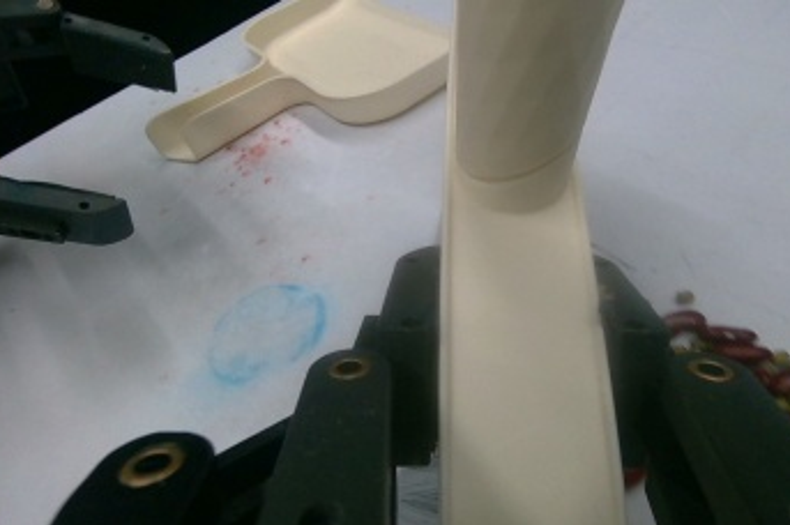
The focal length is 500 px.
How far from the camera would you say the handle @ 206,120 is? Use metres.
About 0.275 metres.

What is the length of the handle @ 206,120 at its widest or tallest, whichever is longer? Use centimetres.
I'd put the handle @ 206,120 at 8.8 centimetres.

